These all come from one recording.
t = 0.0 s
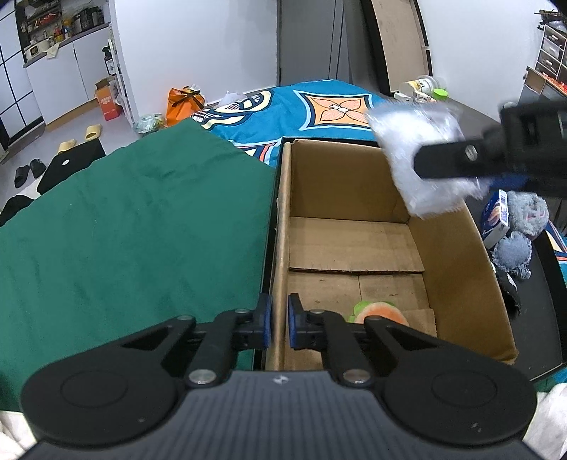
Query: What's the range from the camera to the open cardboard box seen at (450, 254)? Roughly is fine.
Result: 20 cm.
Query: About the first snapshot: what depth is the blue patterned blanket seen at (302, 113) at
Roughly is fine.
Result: 48 cm.
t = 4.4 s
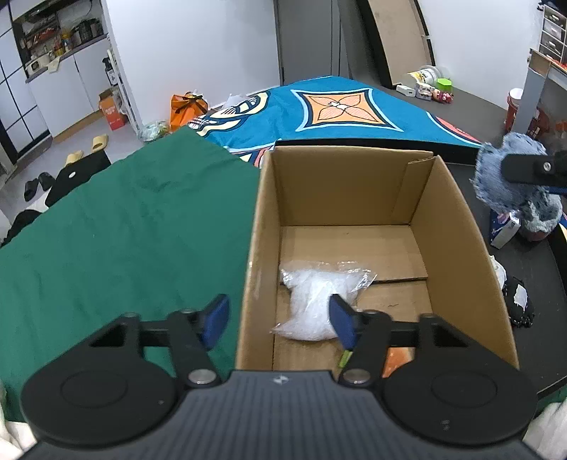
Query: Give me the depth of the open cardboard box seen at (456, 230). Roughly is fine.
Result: 17 cm.
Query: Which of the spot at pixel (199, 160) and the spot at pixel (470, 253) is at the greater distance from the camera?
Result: The spot at pixel (199, 160).
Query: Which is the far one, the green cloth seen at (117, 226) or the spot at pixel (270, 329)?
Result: The green cloth seen at (117, 226).
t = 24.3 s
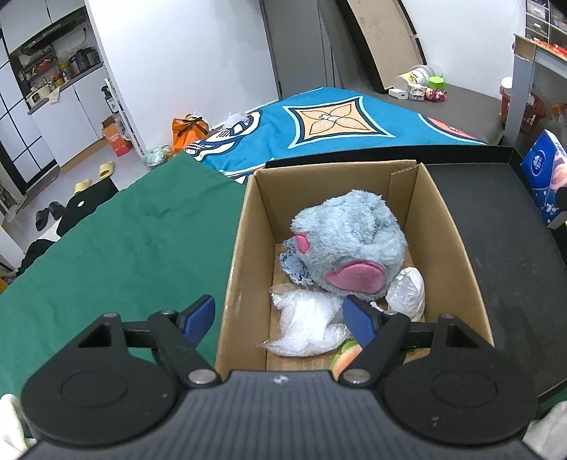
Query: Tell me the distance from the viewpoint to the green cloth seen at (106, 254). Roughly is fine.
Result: 35 cm.
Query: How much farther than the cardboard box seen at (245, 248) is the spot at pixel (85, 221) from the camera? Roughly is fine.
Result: 24 cm.
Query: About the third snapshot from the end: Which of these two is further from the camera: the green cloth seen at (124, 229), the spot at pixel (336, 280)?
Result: The green cloth seen at (124, 229).
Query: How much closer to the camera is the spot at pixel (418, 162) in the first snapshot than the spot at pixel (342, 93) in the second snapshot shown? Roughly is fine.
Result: 39 cm.
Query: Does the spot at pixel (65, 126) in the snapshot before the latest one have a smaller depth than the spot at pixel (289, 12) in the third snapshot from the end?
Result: No.
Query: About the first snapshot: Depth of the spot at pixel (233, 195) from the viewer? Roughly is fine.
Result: 34 cm.
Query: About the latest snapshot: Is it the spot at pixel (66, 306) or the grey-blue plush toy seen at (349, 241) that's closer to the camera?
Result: The grey-blue plush toy seen at (349, 241).
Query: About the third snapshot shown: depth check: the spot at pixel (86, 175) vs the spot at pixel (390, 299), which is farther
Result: The spot at pixel (86, 175).
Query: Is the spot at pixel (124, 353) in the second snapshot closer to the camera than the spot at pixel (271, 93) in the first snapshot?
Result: Yes.
